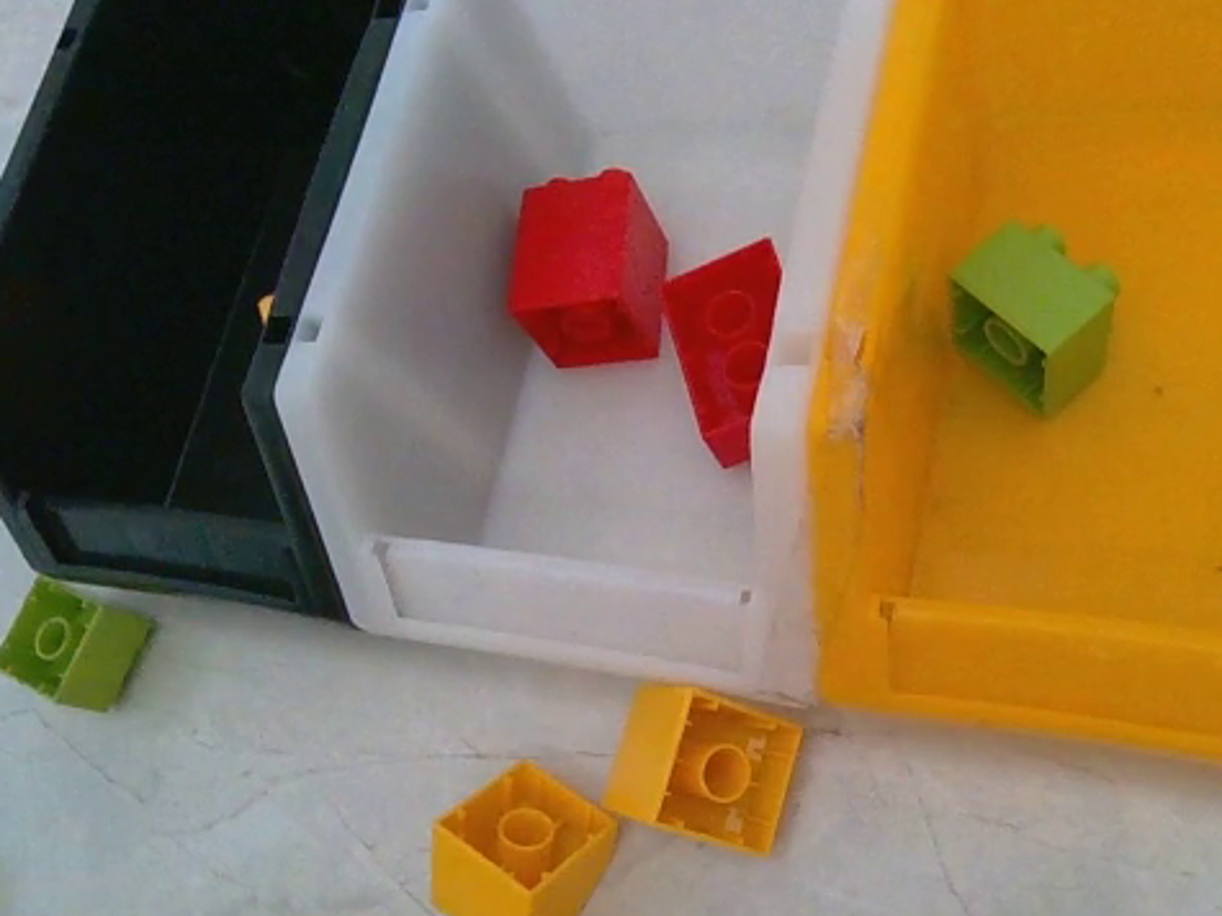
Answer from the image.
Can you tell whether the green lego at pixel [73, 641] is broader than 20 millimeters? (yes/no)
Yes.

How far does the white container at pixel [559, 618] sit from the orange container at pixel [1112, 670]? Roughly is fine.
I get 12 centimeters.

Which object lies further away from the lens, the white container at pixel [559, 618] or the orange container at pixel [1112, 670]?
The white container lies farther out.

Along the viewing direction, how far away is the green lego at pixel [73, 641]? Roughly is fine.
The camera is 30 centimeters from the green lego at pixel [73, 641].

